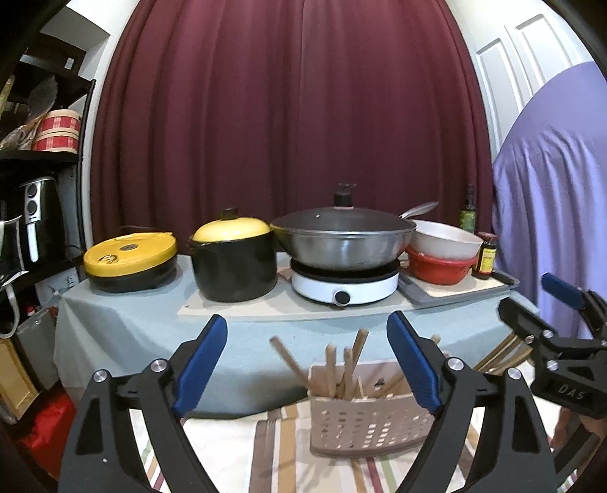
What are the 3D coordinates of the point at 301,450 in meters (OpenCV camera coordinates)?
(-0.007, 0.290, 0.255)

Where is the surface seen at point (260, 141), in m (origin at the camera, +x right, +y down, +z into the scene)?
(-0.172, -0.433, 0.795)

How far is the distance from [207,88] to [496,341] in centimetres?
128.1

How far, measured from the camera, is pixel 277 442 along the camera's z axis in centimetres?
26.9

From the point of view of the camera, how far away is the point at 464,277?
0.558 meters

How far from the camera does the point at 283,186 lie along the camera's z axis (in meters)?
0.868

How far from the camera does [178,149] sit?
743 millimetres

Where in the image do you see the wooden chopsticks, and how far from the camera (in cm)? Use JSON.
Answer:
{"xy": [348, 368], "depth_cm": 16.9}

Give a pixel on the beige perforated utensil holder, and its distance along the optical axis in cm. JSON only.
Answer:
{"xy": [364, 420], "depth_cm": 21.5}

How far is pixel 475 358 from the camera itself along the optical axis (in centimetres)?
40.1

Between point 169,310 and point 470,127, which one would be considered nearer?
point 169,310

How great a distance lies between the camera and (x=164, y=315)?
426mm

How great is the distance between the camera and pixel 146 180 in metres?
0.768

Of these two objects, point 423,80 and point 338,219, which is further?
point 423,80

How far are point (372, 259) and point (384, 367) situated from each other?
0.211 meters

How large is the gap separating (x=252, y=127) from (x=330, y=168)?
0.342 m

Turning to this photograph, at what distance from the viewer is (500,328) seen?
0.389 meters

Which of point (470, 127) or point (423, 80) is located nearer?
point (470, 127)

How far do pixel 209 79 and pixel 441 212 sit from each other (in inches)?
44.96

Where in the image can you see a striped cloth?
[272,455]
